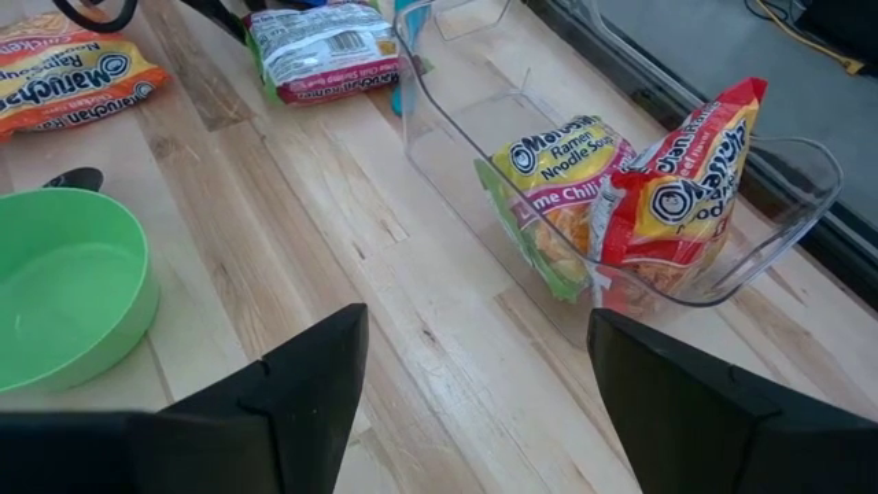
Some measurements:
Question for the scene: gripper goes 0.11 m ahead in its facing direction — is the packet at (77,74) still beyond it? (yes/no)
yes

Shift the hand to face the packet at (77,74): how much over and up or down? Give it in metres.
The horizontal and vertical correction to target the packet at (77,74) is 0.283 m left and 0.063 m up.

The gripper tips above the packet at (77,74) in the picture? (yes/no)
No.

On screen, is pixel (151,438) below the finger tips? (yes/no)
Yes.

